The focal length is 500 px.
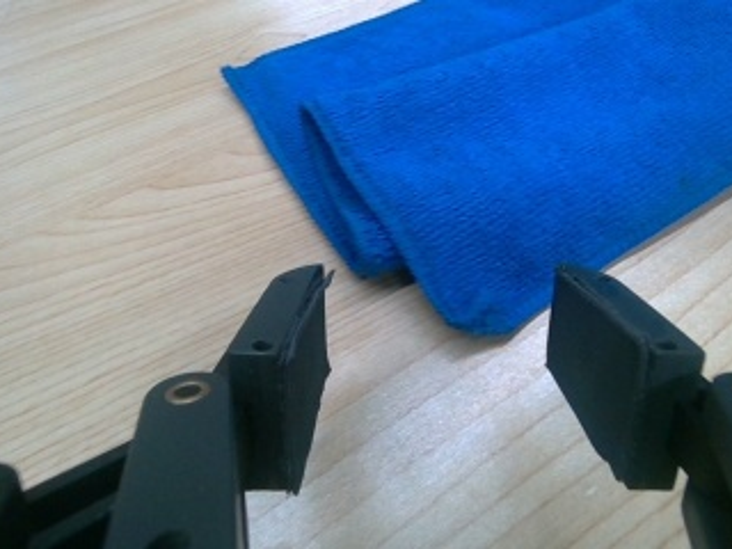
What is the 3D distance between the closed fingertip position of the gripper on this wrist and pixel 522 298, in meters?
0.039

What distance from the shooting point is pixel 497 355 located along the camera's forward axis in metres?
0.132

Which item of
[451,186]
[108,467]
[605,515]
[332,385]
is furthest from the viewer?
[451,186]

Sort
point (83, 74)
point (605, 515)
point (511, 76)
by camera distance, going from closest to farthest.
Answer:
point (605, 515) < point (511, 76) < point (83, 74)

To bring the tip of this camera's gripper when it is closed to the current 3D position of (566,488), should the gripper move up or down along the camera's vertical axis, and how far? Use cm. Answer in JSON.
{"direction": "down", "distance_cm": 4.2}

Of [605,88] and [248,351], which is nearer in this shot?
[248,351]

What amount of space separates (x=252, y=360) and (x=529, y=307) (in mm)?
90

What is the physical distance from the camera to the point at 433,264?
5.52 inches

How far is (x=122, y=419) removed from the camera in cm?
12.9

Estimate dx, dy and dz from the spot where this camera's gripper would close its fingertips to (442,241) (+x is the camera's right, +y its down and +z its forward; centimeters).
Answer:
(0.8, -1.7, 2.9)

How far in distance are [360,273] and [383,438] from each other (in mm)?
48

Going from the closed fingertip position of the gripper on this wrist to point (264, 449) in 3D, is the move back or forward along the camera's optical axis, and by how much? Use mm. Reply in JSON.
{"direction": "back", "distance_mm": 38}

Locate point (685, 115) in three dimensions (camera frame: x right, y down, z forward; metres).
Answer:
(0.111, -0.055, 0.166)

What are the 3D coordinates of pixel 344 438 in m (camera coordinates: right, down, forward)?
(-0.005, 0.040, 0.123)

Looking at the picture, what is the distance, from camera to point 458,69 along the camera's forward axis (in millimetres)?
172

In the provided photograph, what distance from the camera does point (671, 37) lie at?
184 mm

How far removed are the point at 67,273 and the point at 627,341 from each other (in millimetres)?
155

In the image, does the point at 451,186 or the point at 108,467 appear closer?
the point at 108,467

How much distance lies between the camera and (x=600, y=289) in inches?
3.36

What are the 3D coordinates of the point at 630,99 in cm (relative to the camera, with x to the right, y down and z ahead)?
(9.3, -6.2, 17.1)

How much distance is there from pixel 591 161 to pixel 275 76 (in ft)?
0.395

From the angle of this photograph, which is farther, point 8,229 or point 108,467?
point 8,229

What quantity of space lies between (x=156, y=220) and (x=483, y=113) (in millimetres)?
114

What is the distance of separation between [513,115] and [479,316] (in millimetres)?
76

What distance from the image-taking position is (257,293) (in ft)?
0.482

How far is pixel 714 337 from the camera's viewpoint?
130 millimetres

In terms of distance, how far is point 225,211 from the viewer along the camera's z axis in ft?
0.541
